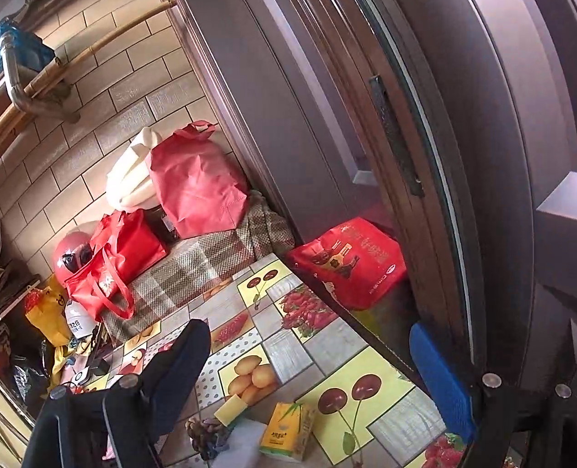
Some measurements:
Q: camera distance: pixel x=426, y=408 less than pixel x=183, y=53?
A: Yes
Q: What depth would a depth sensor at the camera report for pixel x=431, y=344, in centimetres? Roughly is fine.
A: About 9 cm
Q: Work out whether pixel x=190, y=94 or pixel x=378, y=400 is the more distant one.
A: Pixel x=190, y=94
